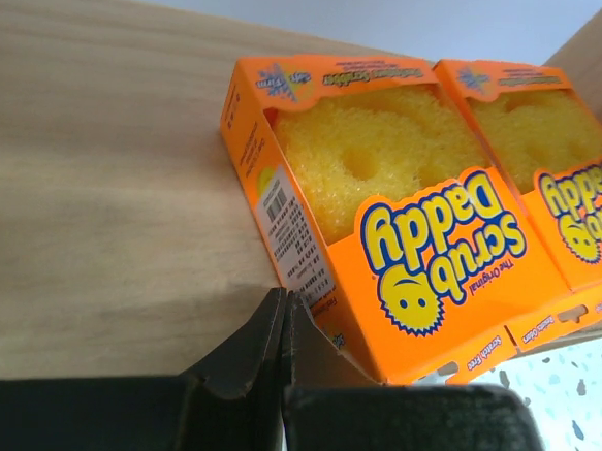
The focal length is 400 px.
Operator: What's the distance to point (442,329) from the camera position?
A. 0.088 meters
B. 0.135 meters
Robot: B. 0.135 meters
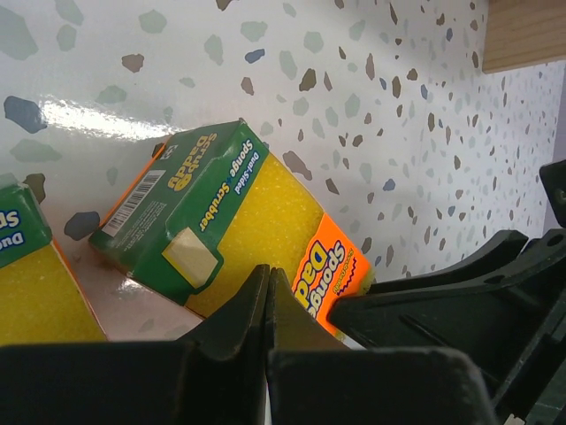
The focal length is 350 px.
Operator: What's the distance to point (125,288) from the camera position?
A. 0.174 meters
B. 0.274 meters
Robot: A. 0.174 meters
